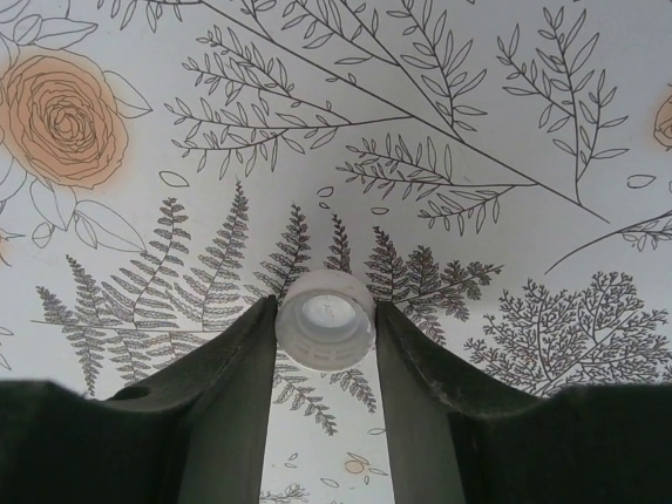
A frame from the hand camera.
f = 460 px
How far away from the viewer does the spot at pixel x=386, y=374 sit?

121 millimeters, roughly.

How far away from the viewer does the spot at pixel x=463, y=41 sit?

116 millimeters, roughly.

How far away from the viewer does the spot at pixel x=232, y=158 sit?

135 millimeters, roughly.

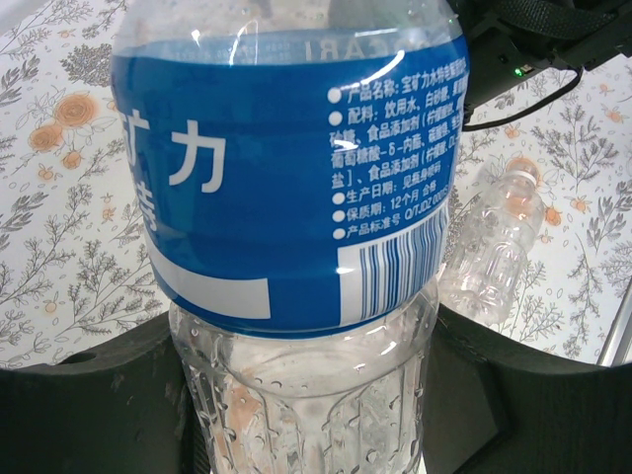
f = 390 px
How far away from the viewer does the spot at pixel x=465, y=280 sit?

383 millimeters, roughly.

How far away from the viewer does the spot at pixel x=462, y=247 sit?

393 millimeters, roughly.

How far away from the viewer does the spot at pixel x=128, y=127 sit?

63 millimeters, roughly.

